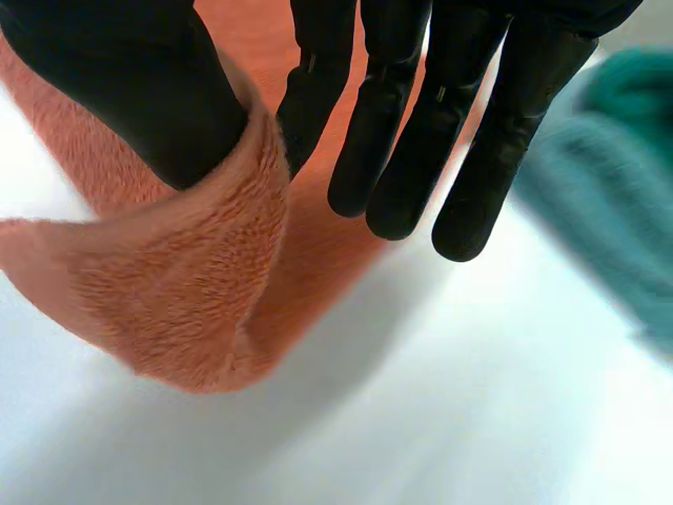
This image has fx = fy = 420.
depth from camera for point x=484, y=360 I'd say 22.8 cm.
depth from camera for point x=621, y=83 I'd say 23.7 cm.
depth from camera for point x=83, y=197 I'd say 19.2 cm.
